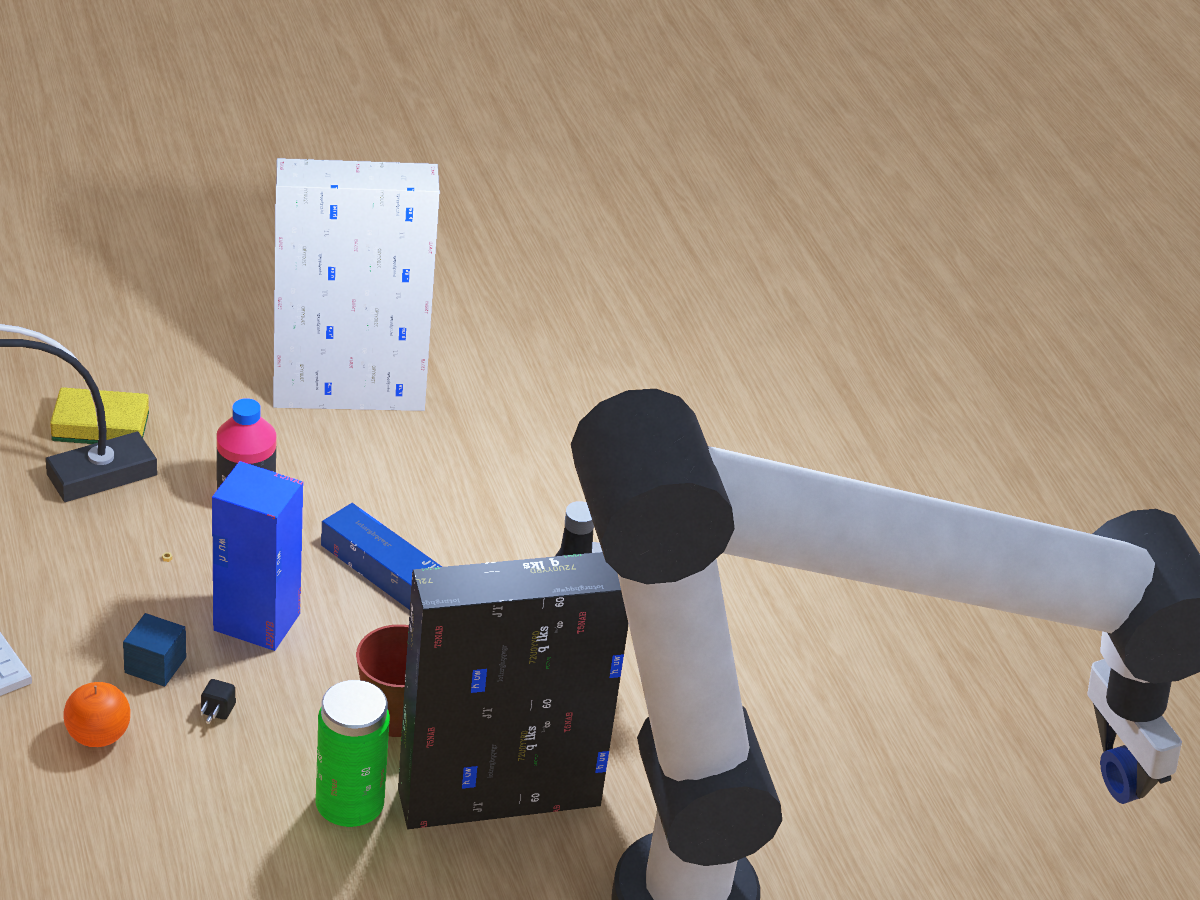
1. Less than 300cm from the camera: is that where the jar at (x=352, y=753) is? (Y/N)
Y
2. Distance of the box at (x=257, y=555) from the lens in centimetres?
228cm
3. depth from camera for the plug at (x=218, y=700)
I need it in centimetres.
226cm
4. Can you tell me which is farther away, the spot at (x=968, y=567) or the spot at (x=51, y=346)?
The spot at (x=51, y=346)
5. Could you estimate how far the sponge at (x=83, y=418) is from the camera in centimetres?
257cm
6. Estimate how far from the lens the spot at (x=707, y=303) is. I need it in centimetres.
291cm
